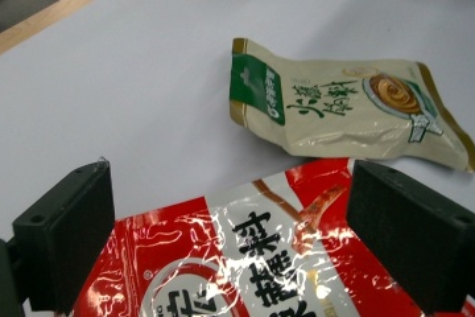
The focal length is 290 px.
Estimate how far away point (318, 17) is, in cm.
31.3
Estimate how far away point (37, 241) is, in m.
0.06
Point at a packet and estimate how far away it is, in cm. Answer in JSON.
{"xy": [359, 108], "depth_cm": 21.4}
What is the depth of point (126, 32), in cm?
33.3
